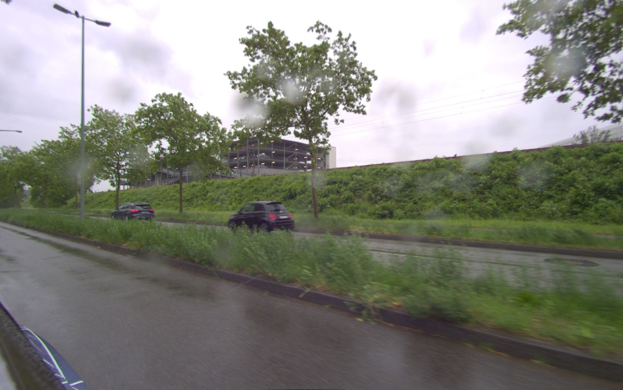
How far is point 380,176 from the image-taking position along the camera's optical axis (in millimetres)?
34203

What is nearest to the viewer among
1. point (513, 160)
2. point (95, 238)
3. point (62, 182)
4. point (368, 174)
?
point (95, 238)

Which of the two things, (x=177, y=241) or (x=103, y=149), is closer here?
(x=177, y=241)

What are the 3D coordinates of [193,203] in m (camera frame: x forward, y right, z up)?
(52.50, -18.30, -1.55)

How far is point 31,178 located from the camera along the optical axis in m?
58.2

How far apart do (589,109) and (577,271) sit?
581cm

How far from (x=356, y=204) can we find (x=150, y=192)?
60.0 metres

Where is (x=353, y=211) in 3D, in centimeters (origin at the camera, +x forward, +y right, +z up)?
(2915, 424, -155)

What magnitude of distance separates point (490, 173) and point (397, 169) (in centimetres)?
905

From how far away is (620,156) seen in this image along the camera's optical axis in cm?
2131

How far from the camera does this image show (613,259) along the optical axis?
8264 mm

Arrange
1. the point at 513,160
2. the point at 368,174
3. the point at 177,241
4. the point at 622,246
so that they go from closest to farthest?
the point at 177,241 → the point at 622,246 → the point at 513,160 → the point at 368,174

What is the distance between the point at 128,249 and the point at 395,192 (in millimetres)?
24614

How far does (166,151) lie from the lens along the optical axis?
2914 centimetres

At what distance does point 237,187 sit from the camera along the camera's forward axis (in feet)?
163

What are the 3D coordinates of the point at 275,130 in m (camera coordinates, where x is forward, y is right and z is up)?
(17.92, -1.72, 3.43)

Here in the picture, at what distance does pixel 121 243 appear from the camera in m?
9.91

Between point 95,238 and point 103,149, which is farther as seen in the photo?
point 103,149

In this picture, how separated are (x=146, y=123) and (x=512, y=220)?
27640 mm

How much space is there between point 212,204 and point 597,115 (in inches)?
1762

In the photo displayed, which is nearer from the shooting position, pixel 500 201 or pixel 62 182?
pixel 500 201

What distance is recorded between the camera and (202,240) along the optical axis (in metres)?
7.60

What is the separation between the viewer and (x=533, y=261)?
9.85 metres
